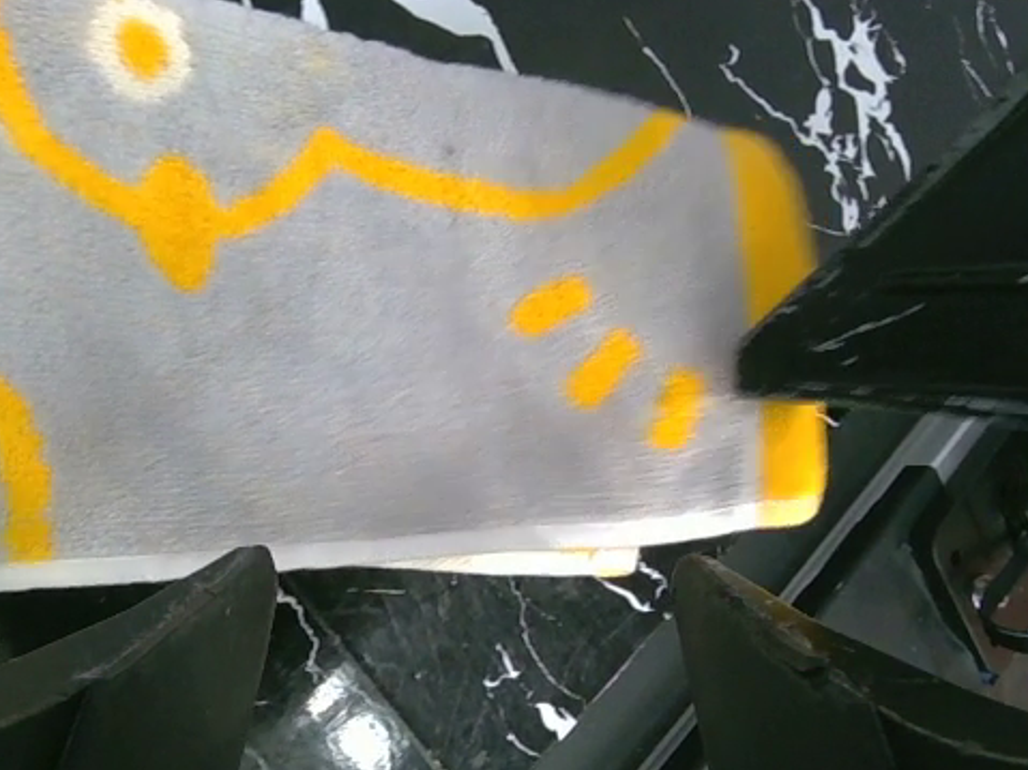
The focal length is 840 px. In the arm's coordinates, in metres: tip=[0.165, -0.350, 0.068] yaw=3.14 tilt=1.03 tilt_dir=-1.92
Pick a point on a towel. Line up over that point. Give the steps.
Towel: at (177, 277)
Where the gripper would land: (369, 569)
Gap right in the picture ≈ -0.044 m
Gap up in the picture ≈ 0.061 m
Picture right, in the arm's axes = (cos(yaw), sin(yaw)) = (cos(3.14), sin(3.14)) = (-1.000, 0.002)
Picture up, in the arm's axes = (-sin(yaw), cos(yaw)) = (-0.002, -1.000)
Move = gap right × picture right + gap up × picture up = -0.044 × (-1.000, 0.002) + 0.061 × (-0.002, -1.000) = (0.044, -0.061) m
Target = tip + move = (0.165, -0.350) + (0.044, -0.061) = (0.209, -0.411) m
Distance to move = √(0.044² + (-0.061)²) = 0.075 m
Lined up before moving (within 0.02 m)? 0.075 ≥ 0.02, so no
